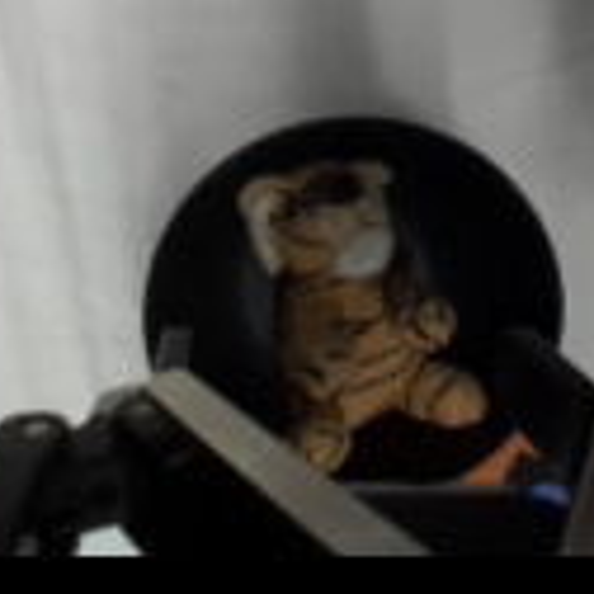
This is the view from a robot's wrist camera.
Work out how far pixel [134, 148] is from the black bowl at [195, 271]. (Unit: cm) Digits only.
7.4
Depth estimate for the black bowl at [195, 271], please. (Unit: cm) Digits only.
26.4
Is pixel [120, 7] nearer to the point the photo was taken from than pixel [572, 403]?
No
